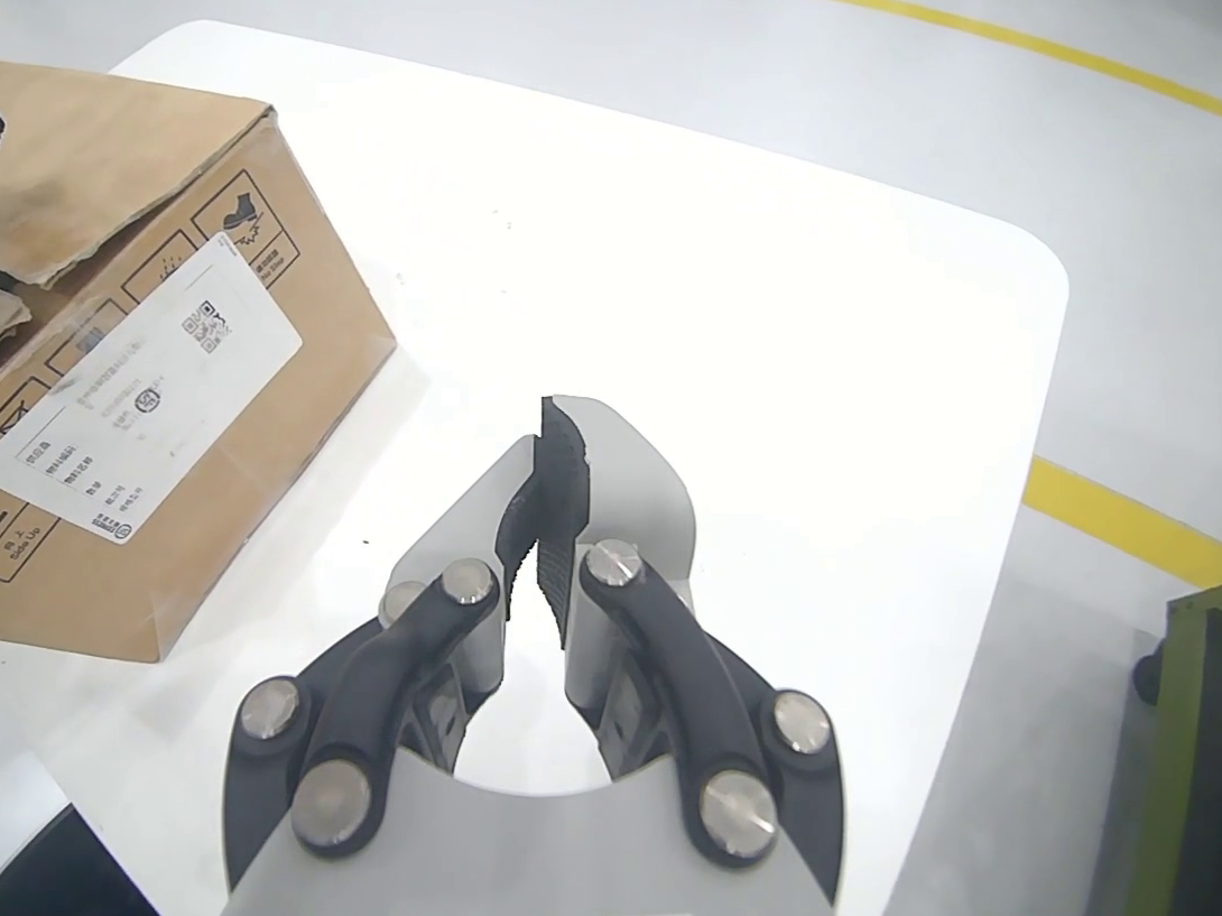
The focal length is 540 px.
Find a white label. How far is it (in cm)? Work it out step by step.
Position in the image: (111, 441)
Endpoints: (44, 508), (264, 288)
Size in the image = sqrt((264 - 44)^2 + (508 - 288)^2) = 311 px
Real size: about 12.8 cm
Depth = focal length * real size / size in the image = 540 * 12.8 / 311 = 22.2 cm
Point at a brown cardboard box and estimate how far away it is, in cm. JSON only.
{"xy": [111, 177], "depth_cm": 21.8}
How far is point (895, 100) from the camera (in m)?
1.34
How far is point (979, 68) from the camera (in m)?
1.38
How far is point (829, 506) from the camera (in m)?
0.29
